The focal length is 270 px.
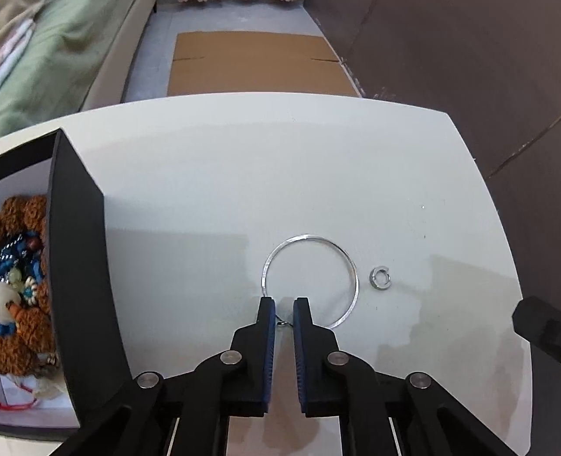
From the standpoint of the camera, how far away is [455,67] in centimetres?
46.9

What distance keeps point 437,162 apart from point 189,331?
0.210m

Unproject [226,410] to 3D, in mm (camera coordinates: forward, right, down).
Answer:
(60, -15, 50)

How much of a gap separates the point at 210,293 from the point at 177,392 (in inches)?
2.41

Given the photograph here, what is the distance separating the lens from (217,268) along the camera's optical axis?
0.127 meters

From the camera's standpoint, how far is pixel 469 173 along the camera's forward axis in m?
0.191

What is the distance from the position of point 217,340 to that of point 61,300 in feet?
0.239

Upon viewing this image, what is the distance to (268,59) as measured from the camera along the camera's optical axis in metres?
0.874

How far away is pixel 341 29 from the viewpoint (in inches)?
35.45

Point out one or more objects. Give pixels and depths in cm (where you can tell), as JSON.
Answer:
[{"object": "white table", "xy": [236, 160], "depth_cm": 15.1}, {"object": "small open silver ring", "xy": [372, 280]}, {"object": "black box", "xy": [79, 282], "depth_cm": 7.7}, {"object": "thin silver bangle", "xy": [308, 236]}]

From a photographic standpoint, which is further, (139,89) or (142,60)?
(142,60)

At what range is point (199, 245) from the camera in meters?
0.129

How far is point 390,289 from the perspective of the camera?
5.49 inches

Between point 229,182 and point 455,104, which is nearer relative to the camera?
point 229,182

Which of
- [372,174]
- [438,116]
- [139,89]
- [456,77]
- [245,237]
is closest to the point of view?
[245,237]

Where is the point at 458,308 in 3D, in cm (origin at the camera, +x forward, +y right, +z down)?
(14.2, 11.7, 5.2)

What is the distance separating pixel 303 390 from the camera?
0.068 metres

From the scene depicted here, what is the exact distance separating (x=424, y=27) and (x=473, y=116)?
1.011ft
